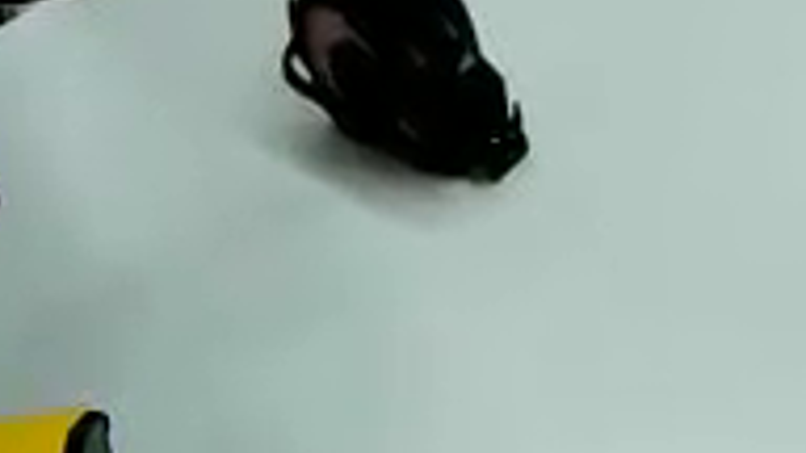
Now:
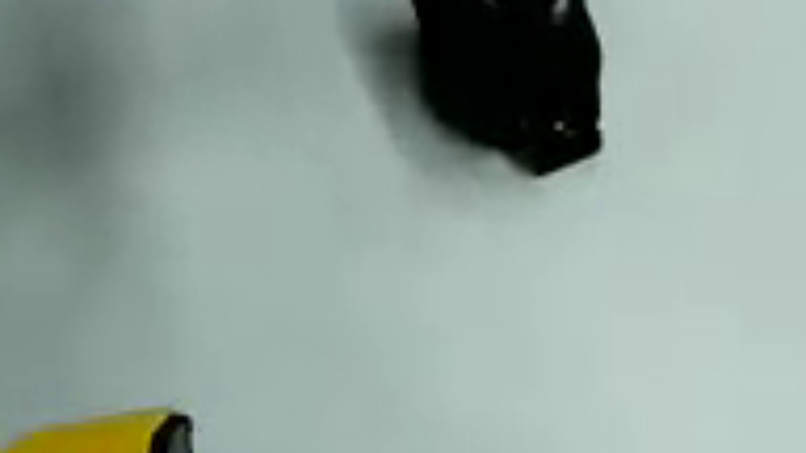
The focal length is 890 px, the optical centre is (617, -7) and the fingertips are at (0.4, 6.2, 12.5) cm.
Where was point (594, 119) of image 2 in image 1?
[516, 127]
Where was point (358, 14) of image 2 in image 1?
[278, 137]
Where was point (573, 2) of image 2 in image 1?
[471, 51]
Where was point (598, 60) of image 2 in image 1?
[502, 86]
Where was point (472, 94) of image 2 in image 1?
[433, 134]
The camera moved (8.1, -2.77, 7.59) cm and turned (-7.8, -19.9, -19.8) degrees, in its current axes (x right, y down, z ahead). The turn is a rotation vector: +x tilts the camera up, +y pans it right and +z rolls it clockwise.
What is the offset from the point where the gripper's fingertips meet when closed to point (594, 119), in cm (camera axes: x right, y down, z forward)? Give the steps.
In image 1: (516, 127)
Lens distortion: small
With the camera's turn undone = (516, 127) rotated by (7.8, 19.9, 19.8) degrees = (804, 19)
Shift in x = 804 - 594 = 210 px
Pixels from centre = 804 - 617 = 187 px
Depth = (focal length * move right - pixels from centre * move ahead) / shift = (890 * 8.1 - 187 * 7.59) / 210 = (7209 - 1419.33) / 210 = 5789.67 / 210 = 27.6 cm
Right of the camera = (x - centre x) * depth / focal length = (594 - 617) * 27.6 / 890 = -0.7 cm
Down from the camera = (y - centre y) * depth / focal length = (119 - (-7)) * 27.6 / 890 = 3.9 cm
From the fingertips = (right, down, depth) - fingertips = (-0.7, 3.9, 27.6) - (0.4, 6.2, 12.5) = (-1.1, -2.3, 15.1) cm
Would the fingertips close on that exact spot? no
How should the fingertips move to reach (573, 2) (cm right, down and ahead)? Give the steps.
In image 1: (471, 51)
Lens distortion: small
With the camera's turn undone = (471, 51) rotated by (7.8, 19.9, 19.8) degrees = (788, -69)
Shift in x = 788 - 573 = 215 px
Pixels from centre = 788 - 617 = 171 px
Depth = (focal length * move right - pixels from centre * move ahead) / shift = (890 * 8.1 - 171 * 7.59) / 215 = (7209 - 1297.89) / 215 = 5911.11 / 215 = 27.5 cm
Right of the camera = (x - centre x) * depth / focal length = (573 - 617) * 27.5 / 890 = -1.4 cm
Down from the camera = (y - centre y) * depth / focal length = (2 - (-7)) * 27.5 / 890 = 0.3 cm
From the fingertips = (right, down, depth) - fingertips = (-1.4, 0.3, 27.5) - (0.4, 6.2, 12.5) = (-1.8, -5.9, 15.0) cm
Would the fingertips close on that exact spot? no
